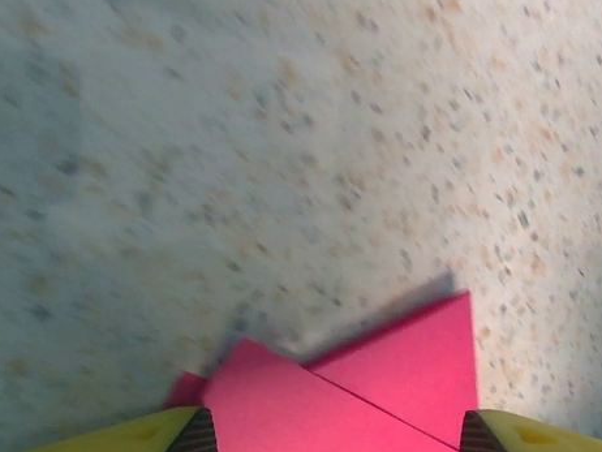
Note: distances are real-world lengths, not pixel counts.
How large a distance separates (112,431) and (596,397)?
17.0 centimetres

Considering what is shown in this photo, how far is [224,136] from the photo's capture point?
3.50 inches

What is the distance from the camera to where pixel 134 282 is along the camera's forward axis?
85 mm

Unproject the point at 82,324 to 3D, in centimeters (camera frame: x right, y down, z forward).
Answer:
(-3.5, 1.6, 8.2)

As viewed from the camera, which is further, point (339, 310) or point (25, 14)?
point (339, 310)

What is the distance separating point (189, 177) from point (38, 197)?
23 mm

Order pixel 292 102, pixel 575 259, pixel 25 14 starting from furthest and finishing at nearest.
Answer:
pixel 575 259 → pixel 292 102 → pixel 25 14

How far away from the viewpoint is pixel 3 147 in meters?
0.073

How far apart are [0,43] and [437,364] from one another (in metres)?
0.110

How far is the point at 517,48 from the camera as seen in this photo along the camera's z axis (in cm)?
12.4

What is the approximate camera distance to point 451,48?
113mm

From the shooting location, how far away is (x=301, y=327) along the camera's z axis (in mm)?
103

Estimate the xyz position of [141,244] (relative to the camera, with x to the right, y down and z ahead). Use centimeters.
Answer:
(-2.6, 0.3, 8.4)

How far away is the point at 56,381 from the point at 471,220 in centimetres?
9.6

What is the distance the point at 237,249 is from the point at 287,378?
0.030 metres

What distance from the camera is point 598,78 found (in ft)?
0.473

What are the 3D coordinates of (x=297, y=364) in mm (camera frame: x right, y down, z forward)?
(-1, 29, 104)

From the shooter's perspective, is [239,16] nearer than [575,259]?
Yes

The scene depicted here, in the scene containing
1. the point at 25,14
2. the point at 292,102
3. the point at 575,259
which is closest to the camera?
the point at 25,14

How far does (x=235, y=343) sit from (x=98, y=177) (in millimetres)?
39

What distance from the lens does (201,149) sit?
87 mm

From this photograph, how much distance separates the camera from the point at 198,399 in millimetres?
94
